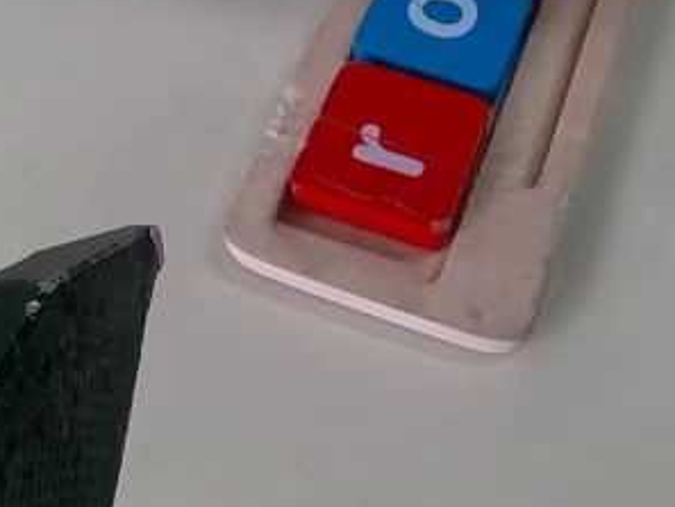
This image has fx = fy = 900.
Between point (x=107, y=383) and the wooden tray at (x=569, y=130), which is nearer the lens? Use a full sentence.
Out of the wooden tray at (x=569, y=130) and point (x=107, y=383), closest to the camera is point (x=107, y=383).
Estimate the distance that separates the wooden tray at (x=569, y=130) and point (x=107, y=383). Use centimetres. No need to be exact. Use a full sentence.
Between the wooden tray at (x=569, y=130) and point (x=107, y=383), the distance is 12 centimeters.
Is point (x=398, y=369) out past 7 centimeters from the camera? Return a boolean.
True
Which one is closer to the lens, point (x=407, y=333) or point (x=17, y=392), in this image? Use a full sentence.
Of point (x=407, y=333) and point (x=17, y=392), the one in front from the camera's view is point (x=17, y=392).
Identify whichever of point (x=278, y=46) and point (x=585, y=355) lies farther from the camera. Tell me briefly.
For point (x=278, y=46) versus point (x=585, y=355), the deeper object is point (x=278, y=46).
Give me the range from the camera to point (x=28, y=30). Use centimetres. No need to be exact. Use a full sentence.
The estimated depth of point (x=28, y=30) from the camera is 19 centimeters.
